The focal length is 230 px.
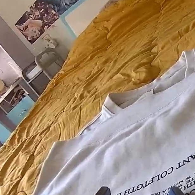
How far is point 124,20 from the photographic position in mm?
1406

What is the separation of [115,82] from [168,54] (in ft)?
0.444

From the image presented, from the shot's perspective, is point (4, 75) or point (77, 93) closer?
point (77, 93)

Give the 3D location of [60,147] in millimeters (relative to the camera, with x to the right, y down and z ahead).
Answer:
(-73, 95, 455)

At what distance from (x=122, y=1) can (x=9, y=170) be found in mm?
1297

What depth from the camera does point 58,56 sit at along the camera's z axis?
6.475 feet

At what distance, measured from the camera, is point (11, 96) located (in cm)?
211.4

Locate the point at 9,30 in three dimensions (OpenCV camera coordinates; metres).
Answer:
(-0.865, -0.669, 2.134)

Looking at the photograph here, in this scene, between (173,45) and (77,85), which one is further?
(77,85)

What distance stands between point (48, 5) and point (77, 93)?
1443mm

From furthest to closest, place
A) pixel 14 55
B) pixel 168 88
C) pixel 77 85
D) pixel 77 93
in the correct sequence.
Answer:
1. pixel 14 55
2. pixel 77 85
3. pixel 77 93
4. pixel 168 88

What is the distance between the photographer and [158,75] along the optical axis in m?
0.449

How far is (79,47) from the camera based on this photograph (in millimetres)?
1553

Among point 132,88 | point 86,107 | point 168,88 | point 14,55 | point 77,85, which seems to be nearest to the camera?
point 168,88

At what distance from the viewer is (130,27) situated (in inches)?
53.49

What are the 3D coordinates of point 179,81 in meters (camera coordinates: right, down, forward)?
(0.124, -0.026, 0.348)

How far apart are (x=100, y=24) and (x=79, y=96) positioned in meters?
0.941

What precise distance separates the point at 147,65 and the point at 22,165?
1.279ft

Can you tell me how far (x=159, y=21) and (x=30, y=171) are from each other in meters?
0.917

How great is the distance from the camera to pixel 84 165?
0.334 meters

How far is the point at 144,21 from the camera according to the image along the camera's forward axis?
4.373 feet

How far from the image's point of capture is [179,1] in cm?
122.1

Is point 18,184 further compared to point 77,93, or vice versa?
point 77,93
